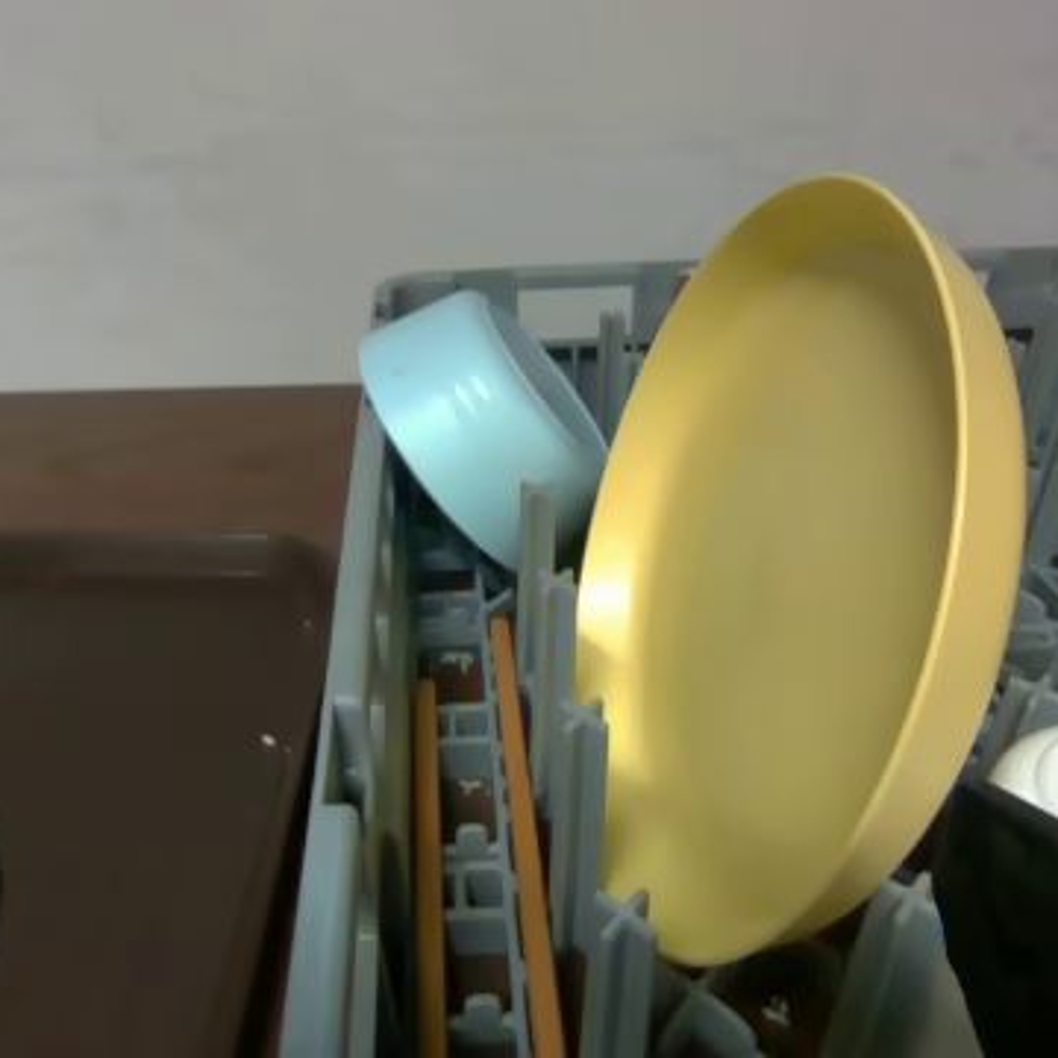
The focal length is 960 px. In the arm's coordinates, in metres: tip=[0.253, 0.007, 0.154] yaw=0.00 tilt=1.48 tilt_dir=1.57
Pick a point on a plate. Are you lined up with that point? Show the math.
Plate: pixel (809, 559)
Going straight down, the gripper lands: below the picture
Gap right in the picture ≈ 0.091 m
Gap up in the picture ≈ 0.147 m
Picture right, in the arm's axes = (cos(yaw), sin(yaw)) = (cos(0.00), sin(0.00)) = (1.000, 0.000)
Picture up, in the arm's axes = (-sin(yaw), cos(yaw)) = (0.000, 1.000)
Move = gap right × picture right + gap up × picture up = 0.091 × (1.000, 0.000) + 0.147 × (0.000, 1.000) = (0.091, 0.147) m
Target = tip + move = (0.253, 0.007) + (0.091, 0.147) = (0.344, 0.154) m
Distance to move = √(0.091² + 0.147²) = 0.173 m
Lined up (within 0.02 m)? 0.173 ≥ 0.02, so no
